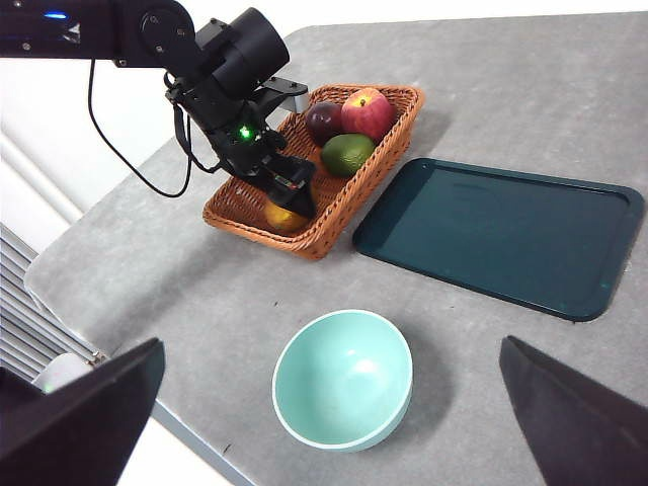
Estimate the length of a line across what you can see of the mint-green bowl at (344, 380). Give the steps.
True span ≈ 12.0 cm
Edges: (342, 310), (342, 451)
Apparent span = 451 - 310 = 141 px
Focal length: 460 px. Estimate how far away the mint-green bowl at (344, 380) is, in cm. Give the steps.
Distance = focal length × true span / apparent span = 460 × 12.0 / 141 = 39.1 cm
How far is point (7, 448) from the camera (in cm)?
7.3
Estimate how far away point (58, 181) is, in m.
1.351
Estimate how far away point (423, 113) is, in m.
0.662
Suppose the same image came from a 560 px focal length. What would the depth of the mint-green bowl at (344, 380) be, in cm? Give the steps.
Distance = focal length × true span / apparent span = 560 × 12.0 / 141 = 47.7 cm
